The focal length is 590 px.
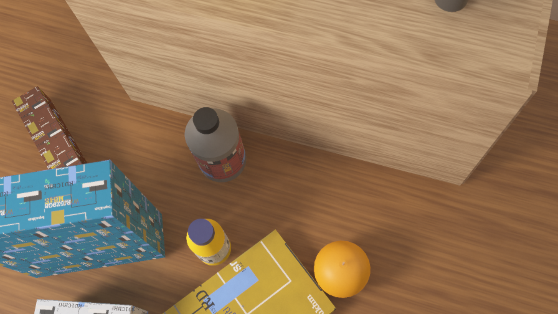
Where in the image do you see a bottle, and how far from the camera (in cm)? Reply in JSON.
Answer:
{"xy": [208, 241], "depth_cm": 69.4}

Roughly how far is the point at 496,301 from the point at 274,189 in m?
0.32

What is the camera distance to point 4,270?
795 millimetres

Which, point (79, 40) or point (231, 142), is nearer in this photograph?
point (231, 142)

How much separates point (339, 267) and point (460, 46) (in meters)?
0.30

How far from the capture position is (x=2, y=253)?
2.136 ft

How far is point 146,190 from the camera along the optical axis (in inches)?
32.40

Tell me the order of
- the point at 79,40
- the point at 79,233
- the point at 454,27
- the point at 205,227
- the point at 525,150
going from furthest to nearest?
the point at 79,40 → the point at 525,150 → the point at 205,227 → the point at 79,233 → the point at 454,27

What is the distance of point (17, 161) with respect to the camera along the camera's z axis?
33.43 inches

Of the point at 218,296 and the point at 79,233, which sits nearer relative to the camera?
the point at 79,233

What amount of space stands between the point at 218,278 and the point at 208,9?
345 millimetres

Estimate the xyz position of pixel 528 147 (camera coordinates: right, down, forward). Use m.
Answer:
(0.345, -0.013, 0.814)

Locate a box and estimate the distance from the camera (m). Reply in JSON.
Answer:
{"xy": [76, 220], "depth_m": 0.582}

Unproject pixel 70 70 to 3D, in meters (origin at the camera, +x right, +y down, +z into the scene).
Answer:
(-0.319, -0.132, 0.897)

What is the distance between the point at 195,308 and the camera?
741mm

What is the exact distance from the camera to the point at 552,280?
0.75 m

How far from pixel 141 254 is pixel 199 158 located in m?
0.14

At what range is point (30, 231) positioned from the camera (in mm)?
588

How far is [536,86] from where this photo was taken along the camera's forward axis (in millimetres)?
540
